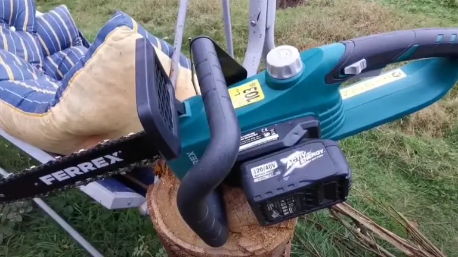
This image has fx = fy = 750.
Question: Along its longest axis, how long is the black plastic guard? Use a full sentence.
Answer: The span of the black plastic guard along its longest direction is 5.6 in.

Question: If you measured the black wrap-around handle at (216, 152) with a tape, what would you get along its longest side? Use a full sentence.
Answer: The actual length of the black wrap-around handle at (216, 152) is close to 8.7 in.

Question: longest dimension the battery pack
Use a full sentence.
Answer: The maximum extent of the battery pack is roughly 5.2 in.

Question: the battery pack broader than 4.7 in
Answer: No.

